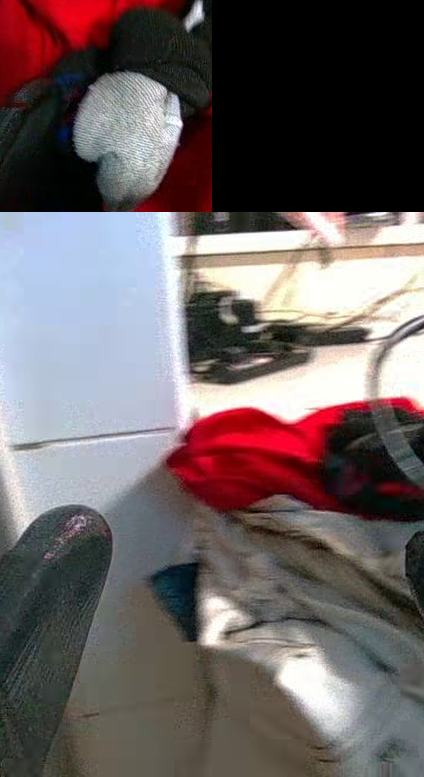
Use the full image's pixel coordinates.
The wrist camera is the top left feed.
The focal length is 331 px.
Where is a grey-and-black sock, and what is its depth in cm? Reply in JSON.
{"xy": [136, 116], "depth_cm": 8.4}
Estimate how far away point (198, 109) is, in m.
0.10
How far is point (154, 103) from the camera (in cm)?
8.7
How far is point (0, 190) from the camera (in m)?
0.06
